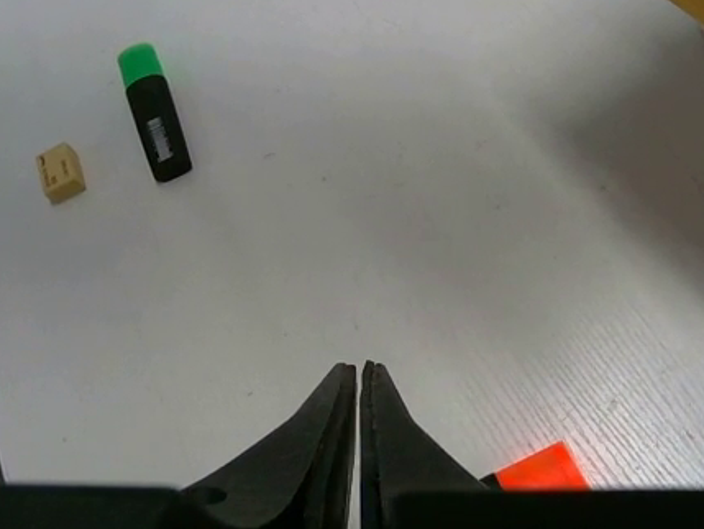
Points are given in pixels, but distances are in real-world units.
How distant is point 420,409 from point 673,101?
21.3 centimetres

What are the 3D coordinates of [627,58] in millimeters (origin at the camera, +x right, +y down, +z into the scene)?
(154, -115, 357)

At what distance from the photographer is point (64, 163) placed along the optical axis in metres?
0.408

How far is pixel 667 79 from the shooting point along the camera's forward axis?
0.345 metres

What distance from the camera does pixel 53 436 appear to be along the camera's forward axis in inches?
13.21

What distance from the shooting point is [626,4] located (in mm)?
375

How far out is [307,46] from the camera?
1.382 feet

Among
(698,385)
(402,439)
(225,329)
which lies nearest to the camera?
(402,439)

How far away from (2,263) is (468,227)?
280 mm

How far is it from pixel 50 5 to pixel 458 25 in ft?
1.035

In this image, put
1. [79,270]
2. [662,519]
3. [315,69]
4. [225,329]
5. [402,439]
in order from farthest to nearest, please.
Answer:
[315,69]
[79,270]
[225,329]
[402,439]
[662,519]

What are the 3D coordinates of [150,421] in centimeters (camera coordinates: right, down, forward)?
(-10.2, 8.0, 32.6)

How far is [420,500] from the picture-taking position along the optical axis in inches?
1.29

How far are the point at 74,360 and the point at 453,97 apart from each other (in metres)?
0.257

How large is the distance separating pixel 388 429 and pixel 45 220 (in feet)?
1.202

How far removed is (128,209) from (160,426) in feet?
0.456

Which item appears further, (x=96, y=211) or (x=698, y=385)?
(x=96, y=211)

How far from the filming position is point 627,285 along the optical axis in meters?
0.298

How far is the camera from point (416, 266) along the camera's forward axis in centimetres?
33.0

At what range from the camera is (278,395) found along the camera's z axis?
316 millimetres

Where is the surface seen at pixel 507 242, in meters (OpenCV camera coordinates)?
(0.079, -0.011, 0.324)

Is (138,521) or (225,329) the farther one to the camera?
(225,329)

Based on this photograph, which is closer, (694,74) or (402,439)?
(402,439)
